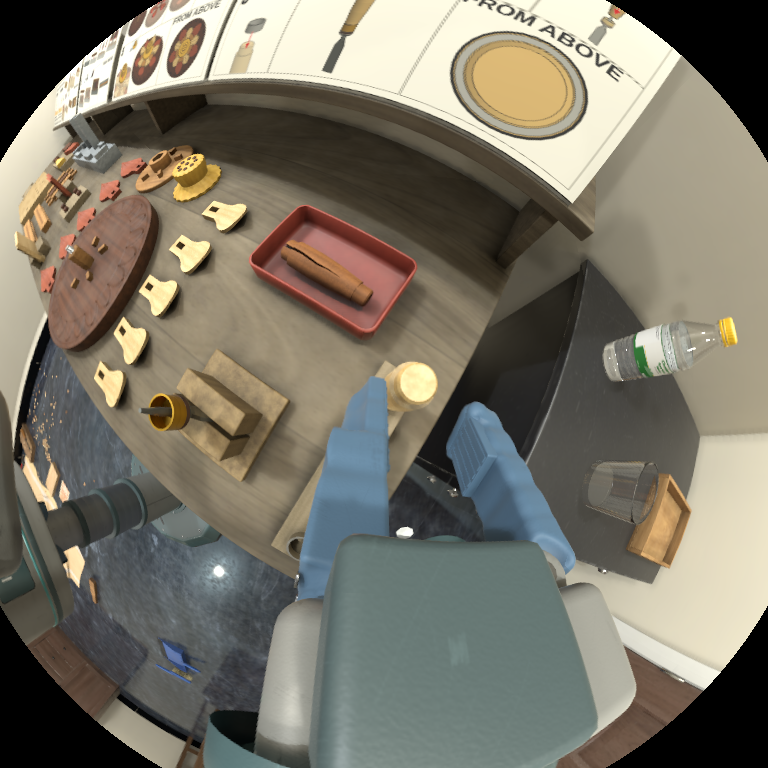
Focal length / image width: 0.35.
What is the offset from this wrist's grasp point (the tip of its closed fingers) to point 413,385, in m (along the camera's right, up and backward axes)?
(0.019, 0.011, -0.002)

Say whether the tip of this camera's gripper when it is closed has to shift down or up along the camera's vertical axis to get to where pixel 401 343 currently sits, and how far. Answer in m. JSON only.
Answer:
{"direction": "up", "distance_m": 0.055}

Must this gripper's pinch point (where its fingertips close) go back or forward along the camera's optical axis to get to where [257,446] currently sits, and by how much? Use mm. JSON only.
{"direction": "forward", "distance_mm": 86}

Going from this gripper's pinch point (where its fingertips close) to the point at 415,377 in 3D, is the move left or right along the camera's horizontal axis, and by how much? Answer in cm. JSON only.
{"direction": "right", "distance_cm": 2.0}

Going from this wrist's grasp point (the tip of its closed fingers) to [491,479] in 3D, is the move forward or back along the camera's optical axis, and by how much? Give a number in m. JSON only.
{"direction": "back", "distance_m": 0.045}

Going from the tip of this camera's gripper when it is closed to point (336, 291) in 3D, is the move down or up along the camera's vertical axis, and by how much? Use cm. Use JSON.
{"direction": "up", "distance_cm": 10.6}

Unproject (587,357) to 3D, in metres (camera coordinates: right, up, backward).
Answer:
(0.288, 0.038, -0.301)

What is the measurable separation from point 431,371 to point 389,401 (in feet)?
0.125

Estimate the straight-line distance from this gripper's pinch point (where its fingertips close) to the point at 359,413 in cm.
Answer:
3.7

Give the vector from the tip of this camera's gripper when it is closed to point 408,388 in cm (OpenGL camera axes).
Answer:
(1.6, 0.9, -0.2)

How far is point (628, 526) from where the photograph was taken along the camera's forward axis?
0.287m

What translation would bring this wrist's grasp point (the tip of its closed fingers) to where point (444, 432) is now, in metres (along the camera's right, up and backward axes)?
(0.142, -0.101, -0.451)

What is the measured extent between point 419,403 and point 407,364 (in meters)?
0.028

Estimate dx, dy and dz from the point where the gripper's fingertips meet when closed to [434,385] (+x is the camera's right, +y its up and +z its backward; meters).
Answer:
(0.031, 0.011, -0.004)

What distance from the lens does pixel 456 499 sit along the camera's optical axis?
107.4 centimetres

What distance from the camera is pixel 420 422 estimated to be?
0.276 metres

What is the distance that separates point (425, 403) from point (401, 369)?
0.028m

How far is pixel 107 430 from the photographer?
85.0 centimetres

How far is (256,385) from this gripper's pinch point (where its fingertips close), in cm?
15.5

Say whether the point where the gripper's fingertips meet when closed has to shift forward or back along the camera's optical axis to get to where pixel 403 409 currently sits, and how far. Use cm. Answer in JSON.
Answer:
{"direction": "forward", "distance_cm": 2.2}
